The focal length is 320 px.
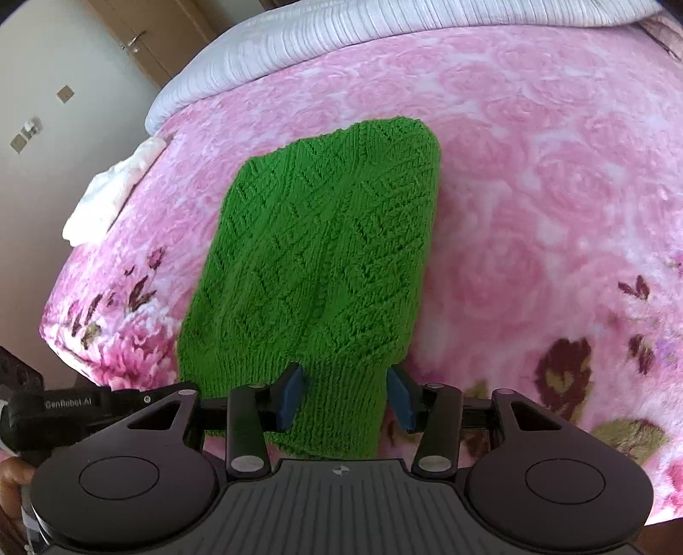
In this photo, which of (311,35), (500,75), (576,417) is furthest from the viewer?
(311,35)

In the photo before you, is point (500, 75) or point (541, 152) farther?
point (500, 75)

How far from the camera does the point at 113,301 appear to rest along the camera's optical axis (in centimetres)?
38.6

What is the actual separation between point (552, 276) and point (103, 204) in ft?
2.611

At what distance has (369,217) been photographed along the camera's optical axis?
0.712 feet

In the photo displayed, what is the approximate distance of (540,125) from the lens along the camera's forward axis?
266mm

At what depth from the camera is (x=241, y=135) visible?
515 mm

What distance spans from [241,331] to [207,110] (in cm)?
77.9

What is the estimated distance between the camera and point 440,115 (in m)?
0.333

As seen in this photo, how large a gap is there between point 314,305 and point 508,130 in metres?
0.286

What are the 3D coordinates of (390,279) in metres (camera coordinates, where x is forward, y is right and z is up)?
(0.193, 0.030, 0.011)

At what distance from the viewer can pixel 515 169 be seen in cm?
24.9

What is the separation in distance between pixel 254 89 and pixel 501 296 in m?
0.755

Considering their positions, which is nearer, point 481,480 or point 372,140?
point 481,480

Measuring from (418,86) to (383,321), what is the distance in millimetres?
395

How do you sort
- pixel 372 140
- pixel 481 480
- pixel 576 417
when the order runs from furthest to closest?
1. pixel 372 140
2. pixel 576 417
3. pixel 481 480

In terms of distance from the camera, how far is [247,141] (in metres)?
0.486

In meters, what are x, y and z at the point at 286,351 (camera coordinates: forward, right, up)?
(0.195, -0.034, -0.033)

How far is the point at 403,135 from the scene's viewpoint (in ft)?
0.788

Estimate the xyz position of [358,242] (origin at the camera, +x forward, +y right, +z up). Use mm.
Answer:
(211, 12, 37)

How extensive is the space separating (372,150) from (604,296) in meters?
0.213

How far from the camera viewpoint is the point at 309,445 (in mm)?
150
